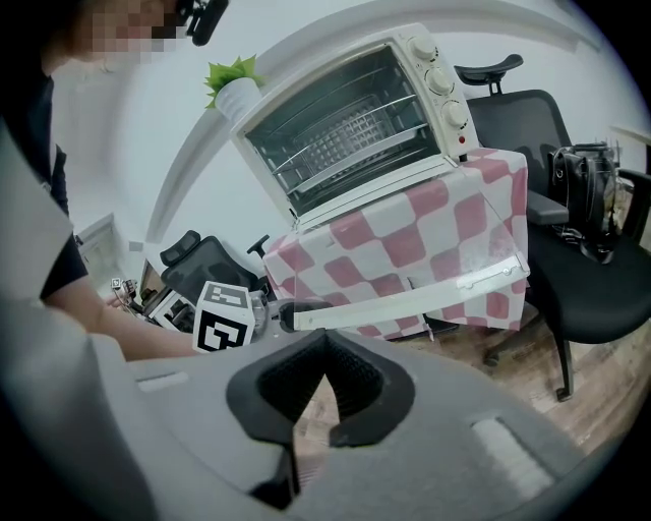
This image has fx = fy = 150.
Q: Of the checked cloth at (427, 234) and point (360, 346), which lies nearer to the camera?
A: Point (360, 346).
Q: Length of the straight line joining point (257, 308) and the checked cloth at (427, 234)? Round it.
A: 30 centimeters.
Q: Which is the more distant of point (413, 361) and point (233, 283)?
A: Point (233, 283).
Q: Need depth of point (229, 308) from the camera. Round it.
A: 14 centimeters.
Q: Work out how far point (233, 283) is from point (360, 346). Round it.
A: 123 centimeters.
